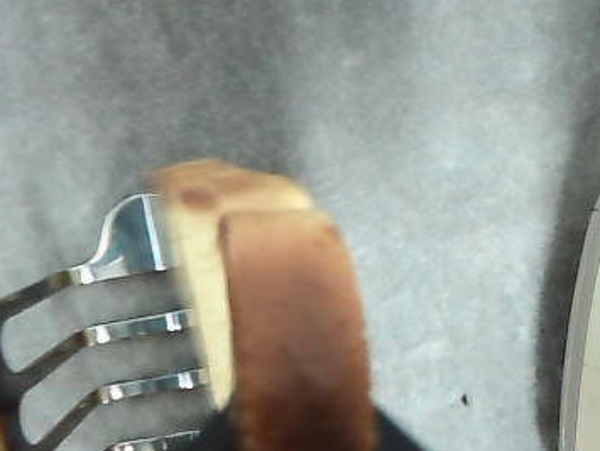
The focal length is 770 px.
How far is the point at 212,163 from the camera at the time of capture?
237 millimetres

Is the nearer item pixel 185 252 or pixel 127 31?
pixel 185 252

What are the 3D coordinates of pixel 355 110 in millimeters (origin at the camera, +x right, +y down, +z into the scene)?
(17, -36, 239)

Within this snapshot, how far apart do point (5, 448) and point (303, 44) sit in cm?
14.5

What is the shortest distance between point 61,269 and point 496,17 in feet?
0.507

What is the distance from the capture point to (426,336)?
0.246 m

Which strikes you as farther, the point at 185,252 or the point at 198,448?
the point at 185,252

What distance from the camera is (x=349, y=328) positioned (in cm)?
9.1

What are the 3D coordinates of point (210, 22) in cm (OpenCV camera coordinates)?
(-2.7, -6.1, 23.4)

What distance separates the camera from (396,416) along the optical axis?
9.74 inches

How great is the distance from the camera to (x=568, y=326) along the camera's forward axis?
0.236m

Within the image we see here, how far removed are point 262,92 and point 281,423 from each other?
160 mm

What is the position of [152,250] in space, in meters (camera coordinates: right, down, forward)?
(-0.045, 0.008, 0.235)

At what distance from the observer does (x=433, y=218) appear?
24.3cm

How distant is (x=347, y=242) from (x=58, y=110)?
0.097 metres

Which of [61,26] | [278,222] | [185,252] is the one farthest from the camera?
[61,26]

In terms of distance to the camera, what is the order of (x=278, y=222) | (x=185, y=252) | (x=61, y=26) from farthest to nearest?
(x=61, y=26) > (x=185, y=252) > (x=278, y=222)

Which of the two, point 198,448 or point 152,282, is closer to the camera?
point 198,448

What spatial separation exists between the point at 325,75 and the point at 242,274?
0.157 meters

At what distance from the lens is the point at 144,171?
0.776 ft

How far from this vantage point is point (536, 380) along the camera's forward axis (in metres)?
0.249

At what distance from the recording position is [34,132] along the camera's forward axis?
23.3 cm

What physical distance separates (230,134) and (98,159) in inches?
1.61
